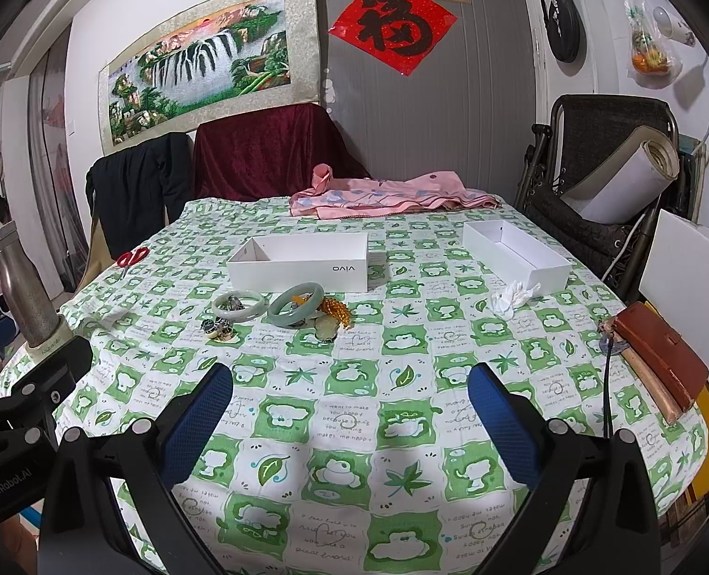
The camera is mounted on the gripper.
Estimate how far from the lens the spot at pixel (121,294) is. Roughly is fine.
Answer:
37 cm
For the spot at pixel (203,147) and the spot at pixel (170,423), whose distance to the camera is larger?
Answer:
the spot at pixel (203,147)
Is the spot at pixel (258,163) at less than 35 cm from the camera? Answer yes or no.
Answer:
no
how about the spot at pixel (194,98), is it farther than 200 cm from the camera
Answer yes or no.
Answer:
no
